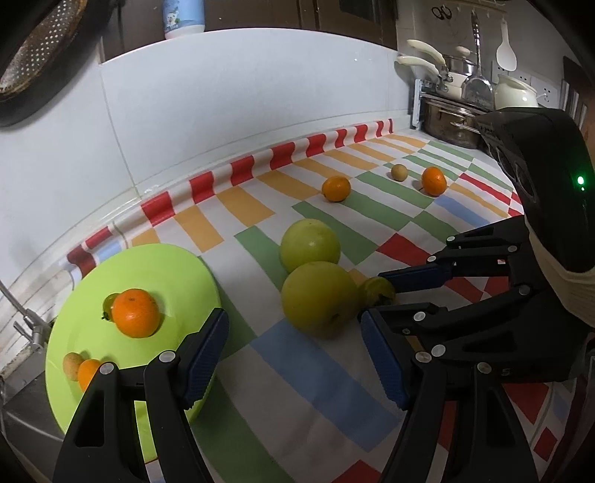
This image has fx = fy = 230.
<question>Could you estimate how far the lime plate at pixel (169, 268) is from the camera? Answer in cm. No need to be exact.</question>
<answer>That's 19cm.</answer>
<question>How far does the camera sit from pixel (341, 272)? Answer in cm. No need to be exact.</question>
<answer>It's roughly 14cm from the lens.</answer>
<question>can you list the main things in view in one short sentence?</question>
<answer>there's a lime green plate, some orange and green round fruits, a striped tablecloth, black robot grippers, and pots and utensils at the back.</answer>
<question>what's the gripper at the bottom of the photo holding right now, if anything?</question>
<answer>nothing, its jaws are open</answer>
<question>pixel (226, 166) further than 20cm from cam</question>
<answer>Yes</answer>
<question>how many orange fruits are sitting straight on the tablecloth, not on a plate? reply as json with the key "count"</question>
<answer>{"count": 2}</answer>
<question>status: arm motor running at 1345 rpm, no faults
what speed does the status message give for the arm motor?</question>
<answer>the arm motor is running at 1345 rpm.</answer>
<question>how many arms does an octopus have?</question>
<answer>an octopus has eight arms.</answer>
